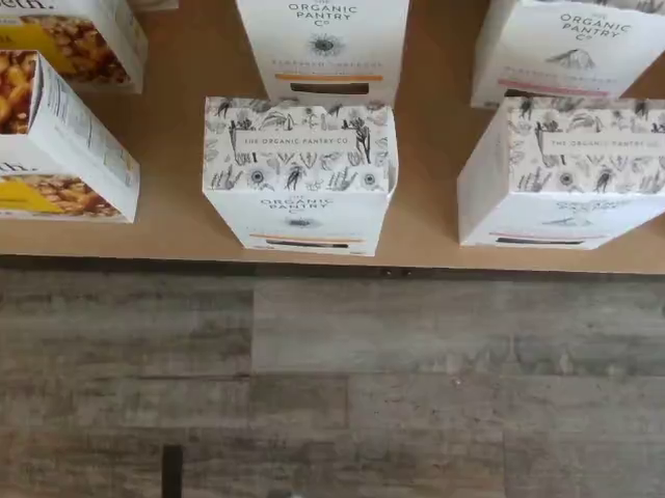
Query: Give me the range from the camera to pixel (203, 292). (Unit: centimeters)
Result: approximately 64cm
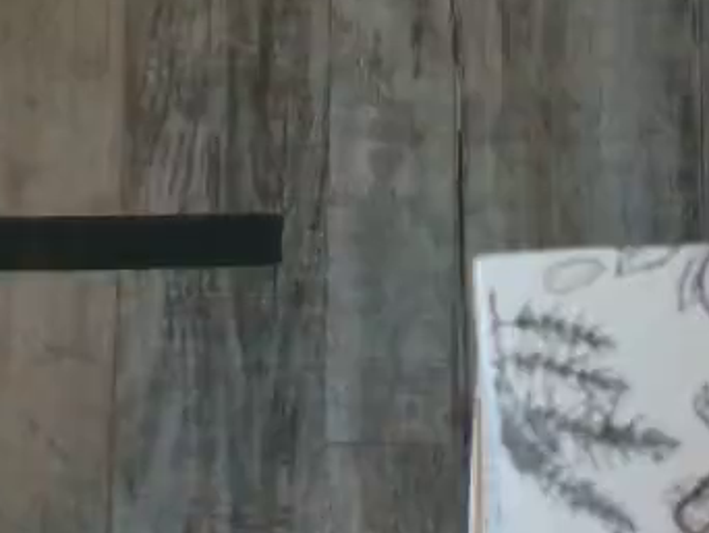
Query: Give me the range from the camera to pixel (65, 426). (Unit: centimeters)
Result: approximately 44cm
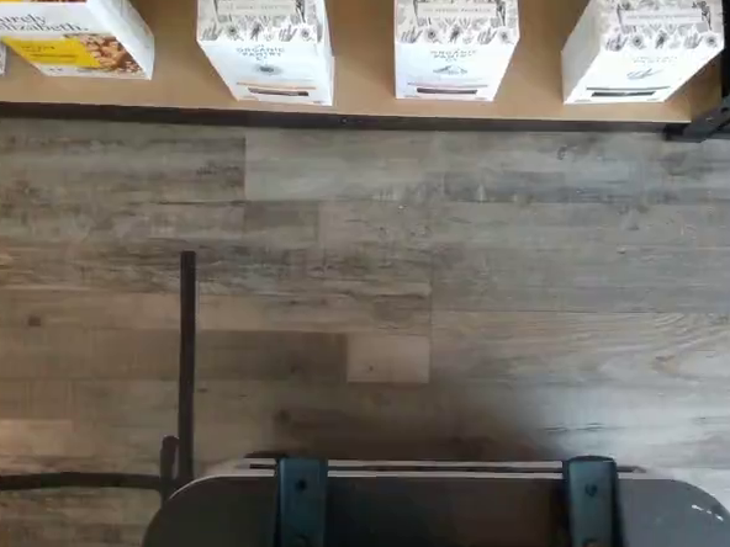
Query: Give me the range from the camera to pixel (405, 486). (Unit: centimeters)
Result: approximately 62cm
